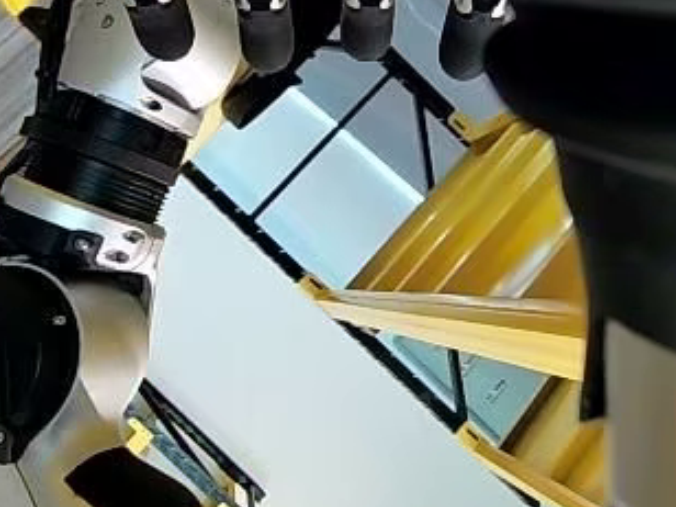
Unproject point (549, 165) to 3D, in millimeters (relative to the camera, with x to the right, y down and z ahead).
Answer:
(259, -109, 852)

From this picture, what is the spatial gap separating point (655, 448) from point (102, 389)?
10.68 inches

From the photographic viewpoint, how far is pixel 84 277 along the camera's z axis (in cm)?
31.7

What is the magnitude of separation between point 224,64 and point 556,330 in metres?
0.27

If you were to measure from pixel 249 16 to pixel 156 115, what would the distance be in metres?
0.13

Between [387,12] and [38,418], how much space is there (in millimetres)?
225

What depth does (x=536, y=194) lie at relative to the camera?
0.83m

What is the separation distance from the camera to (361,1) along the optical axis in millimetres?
182

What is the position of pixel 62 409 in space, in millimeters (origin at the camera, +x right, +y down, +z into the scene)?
(-120, 68, 297)

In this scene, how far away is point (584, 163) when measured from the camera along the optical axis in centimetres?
7.1

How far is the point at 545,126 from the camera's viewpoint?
7.0cm

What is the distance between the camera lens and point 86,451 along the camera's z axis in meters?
0.30

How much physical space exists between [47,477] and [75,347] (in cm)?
5.4

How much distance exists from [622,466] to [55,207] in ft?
0.90

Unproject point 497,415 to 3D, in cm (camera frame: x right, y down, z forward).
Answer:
(29.8, 30.5, 134.1)

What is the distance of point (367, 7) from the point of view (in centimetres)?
18.4

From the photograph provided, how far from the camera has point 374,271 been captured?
1.23m

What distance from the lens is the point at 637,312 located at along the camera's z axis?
0.08m
